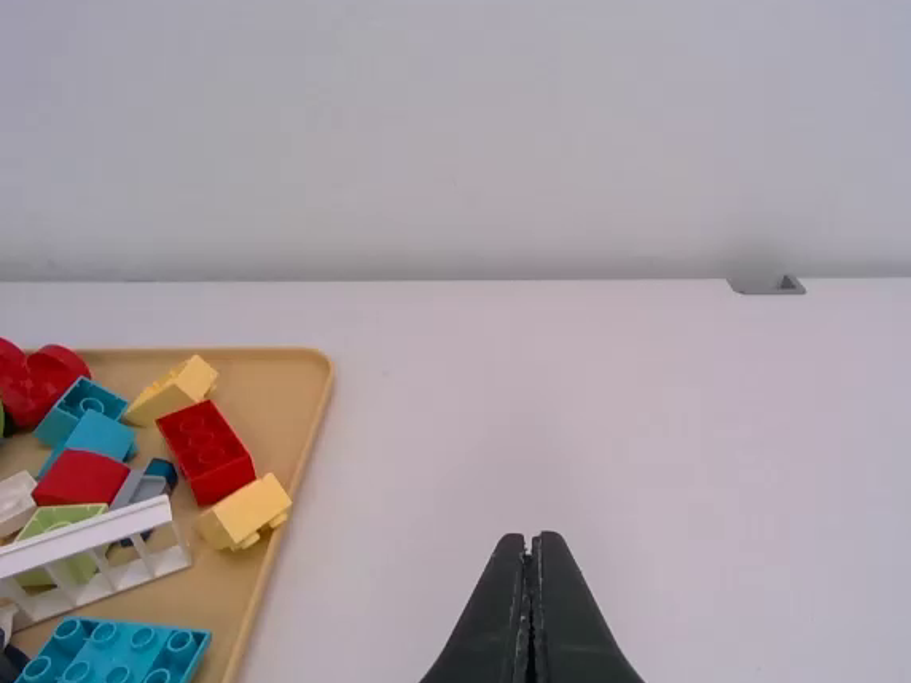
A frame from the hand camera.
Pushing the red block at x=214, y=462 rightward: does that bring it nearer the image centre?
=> yes
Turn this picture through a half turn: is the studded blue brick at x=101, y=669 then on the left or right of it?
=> right
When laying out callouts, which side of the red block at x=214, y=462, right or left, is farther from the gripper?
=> left
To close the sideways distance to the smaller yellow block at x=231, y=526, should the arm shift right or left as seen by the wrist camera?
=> left
